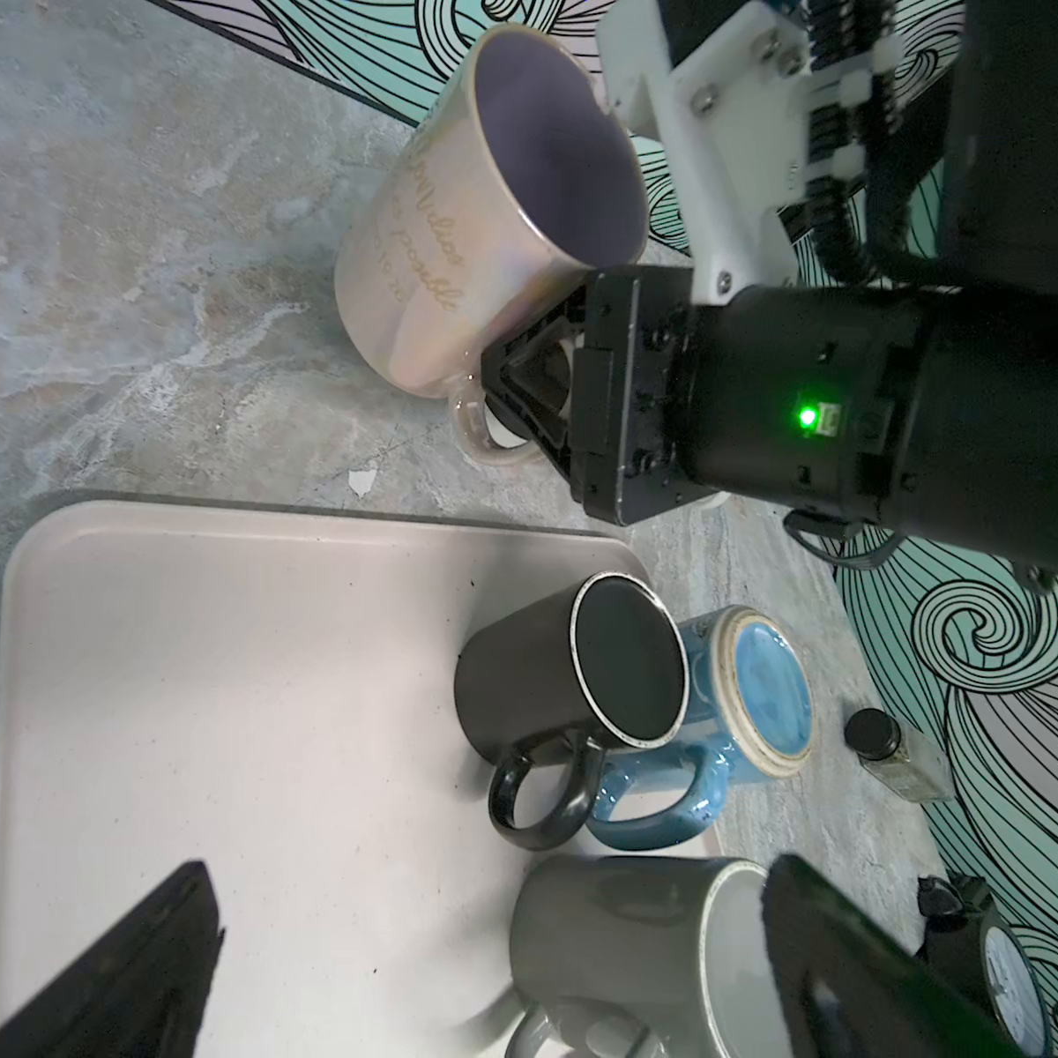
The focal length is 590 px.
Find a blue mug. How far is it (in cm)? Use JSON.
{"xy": [749, 733], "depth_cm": 29.0}
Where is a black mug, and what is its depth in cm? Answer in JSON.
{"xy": [573, 674], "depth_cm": 26.6}
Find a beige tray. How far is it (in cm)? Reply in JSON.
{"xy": [227, 721], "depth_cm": 26.1}
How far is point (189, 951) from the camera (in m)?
0.08
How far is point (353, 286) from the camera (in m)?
0.26
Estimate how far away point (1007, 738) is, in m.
0.61
